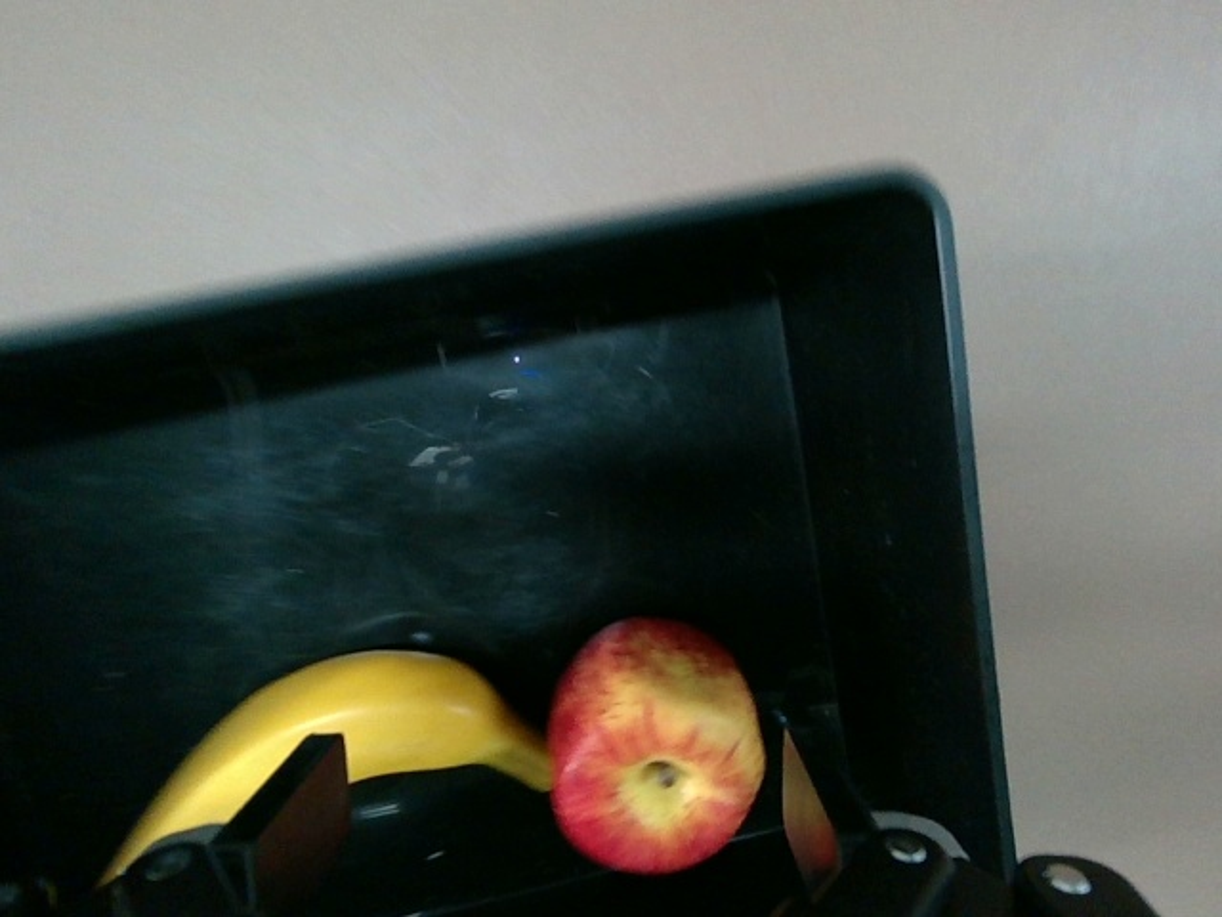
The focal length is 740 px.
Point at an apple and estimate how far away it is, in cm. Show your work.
Pixel: (655, 746)
Edge pixels: (656, 619), (656, 872)
Size in pixels = 872 - 619 = 253 px
Physical size ~ 7.8 cm
Distance from the camera = focal length * physical size / size in pixels = 740 * 7.8 / 253 = 22.8 cm
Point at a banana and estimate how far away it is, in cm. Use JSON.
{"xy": [409, 711], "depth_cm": 24.1}
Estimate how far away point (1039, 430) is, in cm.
28.6
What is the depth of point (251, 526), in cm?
26.0
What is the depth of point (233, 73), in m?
0.237
